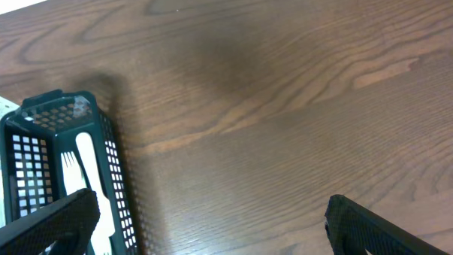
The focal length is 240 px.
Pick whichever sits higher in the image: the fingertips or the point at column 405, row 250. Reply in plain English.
The fingertips are higher in the image.
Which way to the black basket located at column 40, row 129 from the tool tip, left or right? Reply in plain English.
Easy: left.
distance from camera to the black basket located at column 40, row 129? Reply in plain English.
Somewhere near 35.5 cm.
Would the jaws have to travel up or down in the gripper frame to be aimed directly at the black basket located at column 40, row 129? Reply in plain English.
It's down in the gripper's frame.
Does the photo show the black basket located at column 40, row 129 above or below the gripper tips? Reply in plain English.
The black basket located at column 40, row 129 appears above the gripper tips in the photo.
